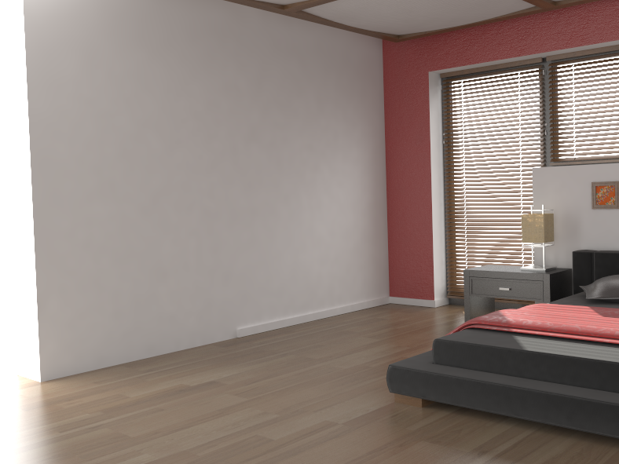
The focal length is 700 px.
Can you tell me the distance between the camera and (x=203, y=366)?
433 cm

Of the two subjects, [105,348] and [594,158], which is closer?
[105,348]

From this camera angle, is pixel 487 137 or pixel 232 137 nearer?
pixel 232 137

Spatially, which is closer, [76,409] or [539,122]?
[76,409]

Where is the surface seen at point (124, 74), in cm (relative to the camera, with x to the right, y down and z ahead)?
(-118, -100, 447)

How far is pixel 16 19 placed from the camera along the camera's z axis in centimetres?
405

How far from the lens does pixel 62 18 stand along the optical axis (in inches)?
164

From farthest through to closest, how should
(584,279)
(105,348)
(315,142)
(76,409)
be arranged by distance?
(315,142)
(584,279)
(105,348)
(76,409)

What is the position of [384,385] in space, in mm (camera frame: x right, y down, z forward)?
(404, 824, 3752)

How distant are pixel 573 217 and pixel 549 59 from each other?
1323 millimetres

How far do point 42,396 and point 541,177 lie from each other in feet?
12.6

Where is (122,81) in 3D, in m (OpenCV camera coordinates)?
(-1.19, -0.96, 4.46)

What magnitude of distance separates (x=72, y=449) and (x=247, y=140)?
283 centimetres

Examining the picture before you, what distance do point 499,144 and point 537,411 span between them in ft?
11.2

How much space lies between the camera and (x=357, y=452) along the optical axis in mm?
2788

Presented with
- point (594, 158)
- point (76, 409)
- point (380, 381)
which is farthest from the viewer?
point (594, 158)

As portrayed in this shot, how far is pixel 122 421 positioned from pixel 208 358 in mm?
1270

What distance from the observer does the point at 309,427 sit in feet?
10.2

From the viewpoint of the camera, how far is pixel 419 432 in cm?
299

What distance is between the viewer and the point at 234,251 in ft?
16.9

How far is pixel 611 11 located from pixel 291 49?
2.42 metres

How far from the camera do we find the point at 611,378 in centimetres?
283

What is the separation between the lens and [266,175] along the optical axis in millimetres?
5390
